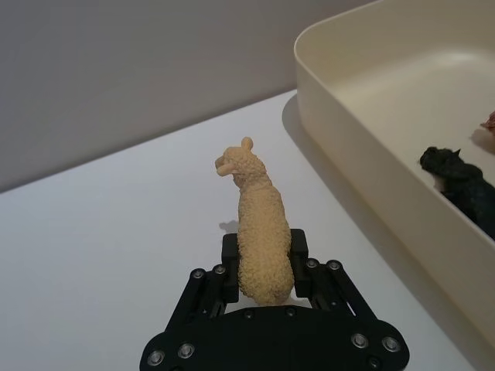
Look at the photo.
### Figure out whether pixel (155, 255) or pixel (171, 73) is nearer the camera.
pixel (155, 255)

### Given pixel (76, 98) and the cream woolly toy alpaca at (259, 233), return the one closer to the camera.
cream woolly toy alpaca at (259, 233)

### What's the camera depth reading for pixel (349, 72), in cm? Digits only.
29.9

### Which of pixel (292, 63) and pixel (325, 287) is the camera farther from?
pixel (292, 63)

